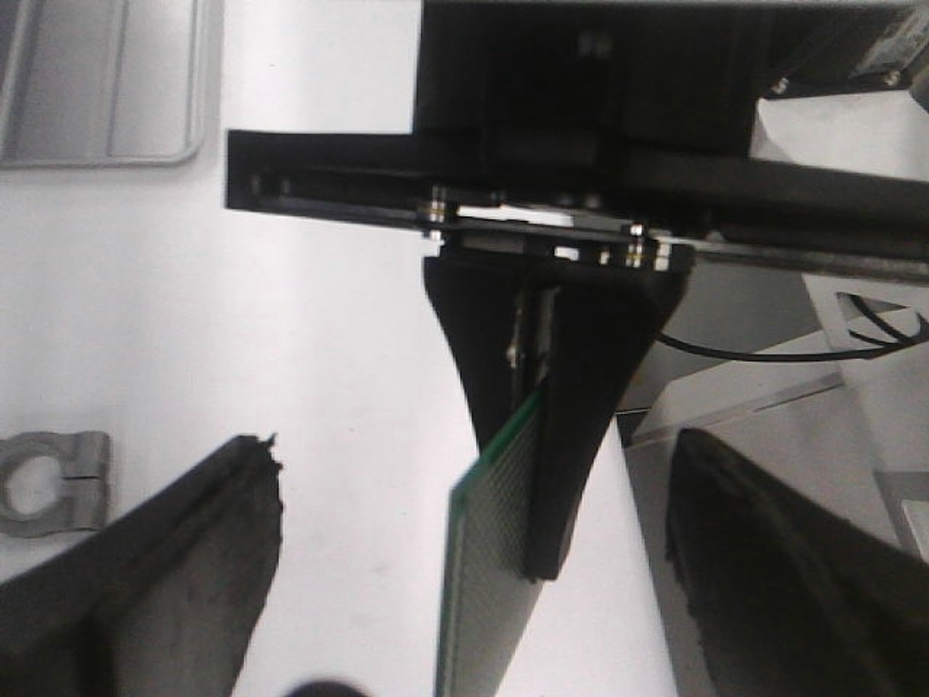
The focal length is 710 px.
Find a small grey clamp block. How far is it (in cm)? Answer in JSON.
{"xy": [82, 453], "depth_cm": 28.4}
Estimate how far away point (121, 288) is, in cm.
32.7
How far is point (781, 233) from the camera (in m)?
0.136
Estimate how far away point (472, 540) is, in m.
0.110
